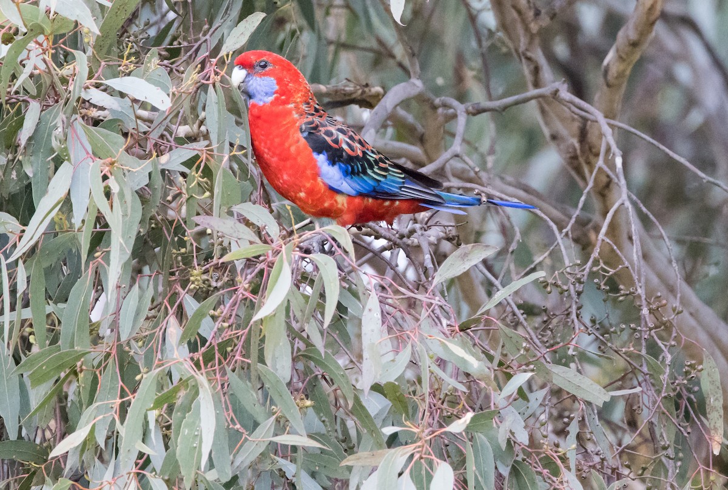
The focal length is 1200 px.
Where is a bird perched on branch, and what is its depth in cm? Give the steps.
Location: (327, 153)
Edges: (230, 77), (530, 209)
Apparent size = √((530 - 230)² + (209 - 77)²) = 328 px
Physical size ≈ 34.6 cm
Distance from the camera = focal length · physical size / apparent size = 1200 · 34.6 / 328 = 126.6 cm
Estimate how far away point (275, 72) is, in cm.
126.5
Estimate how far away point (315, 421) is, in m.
1.048
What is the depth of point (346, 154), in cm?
127.2
